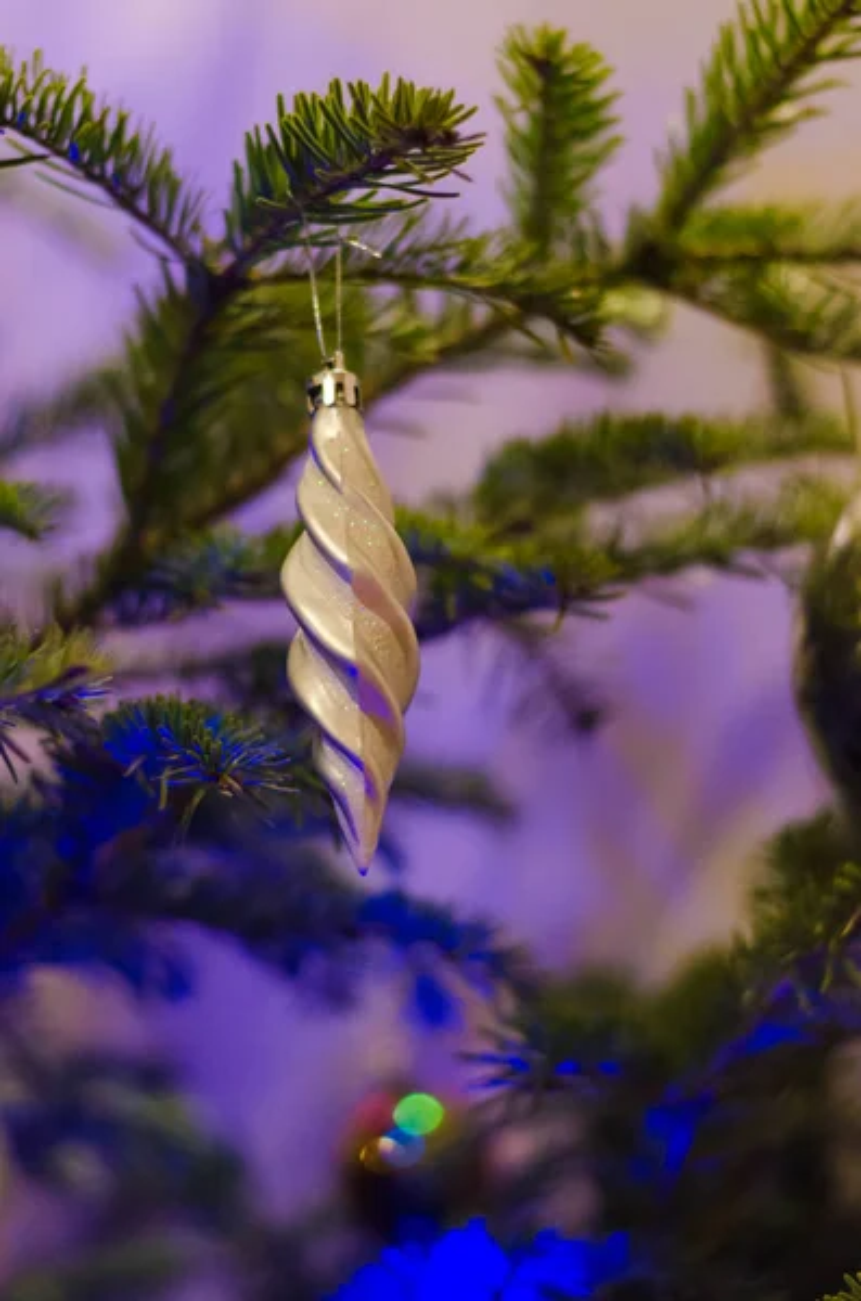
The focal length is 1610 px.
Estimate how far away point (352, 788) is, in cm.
32.8
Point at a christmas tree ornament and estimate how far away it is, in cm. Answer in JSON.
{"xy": [352, 610], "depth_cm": 32.9}
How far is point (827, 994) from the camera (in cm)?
37.5
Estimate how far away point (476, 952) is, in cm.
43.0
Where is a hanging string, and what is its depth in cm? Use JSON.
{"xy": [315, 298], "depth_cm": 35.0}
